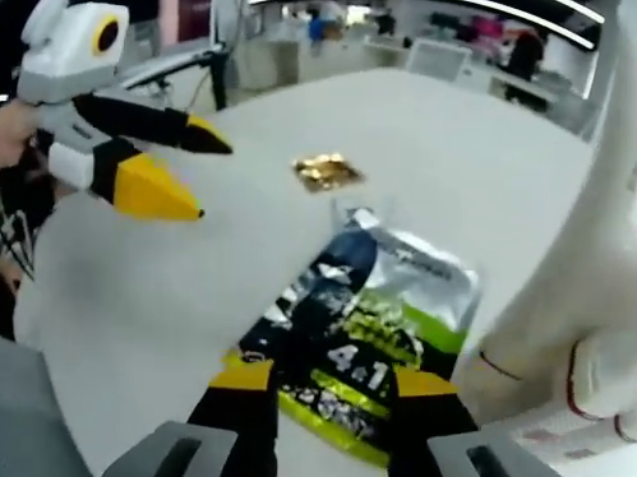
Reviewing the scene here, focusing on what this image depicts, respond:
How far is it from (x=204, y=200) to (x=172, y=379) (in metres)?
0.18

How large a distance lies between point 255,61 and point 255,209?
12.149 feet

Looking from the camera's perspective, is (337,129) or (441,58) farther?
(441,58)

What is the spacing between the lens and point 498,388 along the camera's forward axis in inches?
3.76

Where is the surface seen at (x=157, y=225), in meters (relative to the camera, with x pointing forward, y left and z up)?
(0.234, 0.159, 0.014)

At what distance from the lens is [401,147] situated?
34.0 cm

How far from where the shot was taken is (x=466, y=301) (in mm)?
165

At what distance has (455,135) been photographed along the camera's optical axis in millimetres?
384

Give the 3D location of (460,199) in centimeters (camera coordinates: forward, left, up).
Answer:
(25.4, -14.7, 4.1)

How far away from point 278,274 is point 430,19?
4226mm

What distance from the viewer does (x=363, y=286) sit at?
17.7 centimetres

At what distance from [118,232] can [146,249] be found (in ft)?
0.20

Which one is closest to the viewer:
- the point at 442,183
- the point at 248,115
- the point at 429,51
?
the point at 442,183

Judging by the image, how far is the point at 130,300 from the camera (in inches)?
6.77

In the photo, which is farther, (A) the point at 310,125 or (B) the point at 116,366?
(A) the point at 310,125

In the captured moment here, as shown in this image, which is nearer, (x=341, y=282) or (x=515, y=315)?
(x=515, y=315)

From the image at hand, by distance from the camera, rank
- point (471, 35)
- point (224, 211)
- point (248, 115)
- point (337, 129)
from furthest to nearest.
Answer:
1. point (471, 35)
2. point (248, 115)
3. point (337, 129)
4. point (224, 211)

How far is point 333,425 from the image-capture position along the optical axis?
11.5cm

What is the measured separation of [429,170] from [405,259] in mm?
156

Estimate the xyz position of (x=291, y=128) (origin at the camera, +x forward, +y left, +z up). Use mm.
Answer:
(389, 42, 168)

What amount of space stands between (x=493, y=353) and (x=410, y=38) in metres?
2.85

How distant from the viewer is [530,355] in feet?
0.26

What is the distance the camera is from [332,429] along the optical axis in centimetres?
11.4
